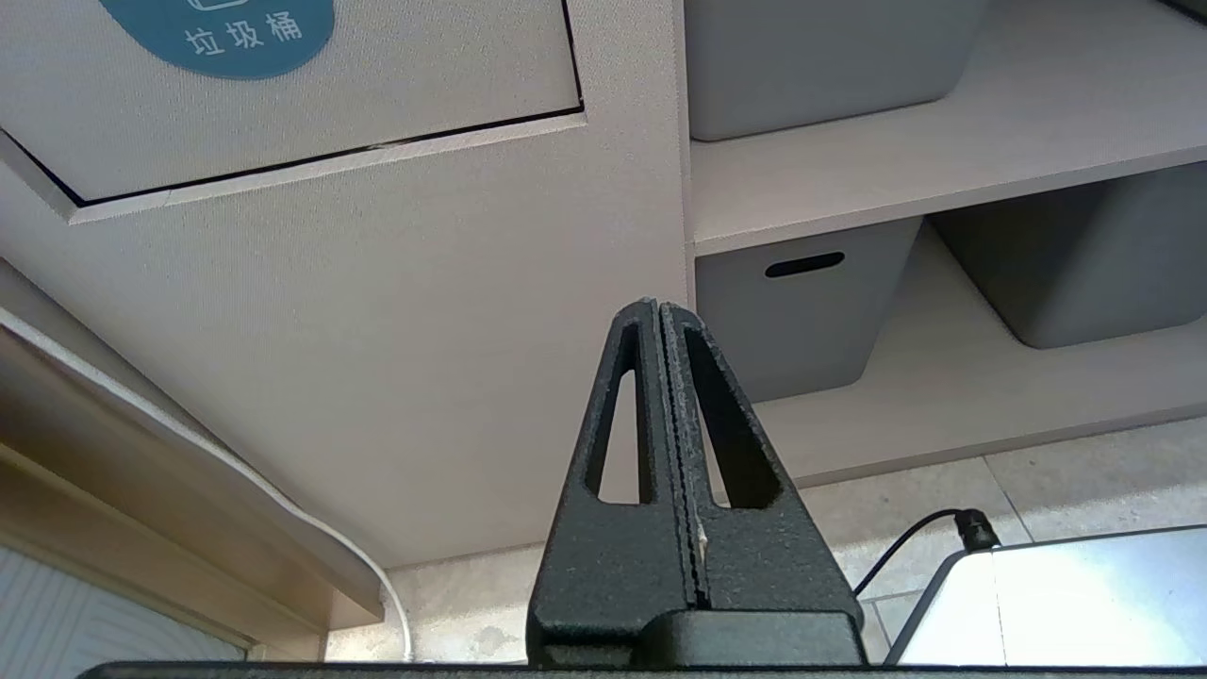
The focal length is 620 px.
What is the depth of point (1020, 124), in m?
0.476
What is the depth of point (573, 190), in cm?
37.6
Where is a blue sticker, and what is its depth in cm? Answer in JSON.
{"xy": [228, 39], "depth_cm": 29.4}
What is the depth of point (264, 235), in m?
0.370
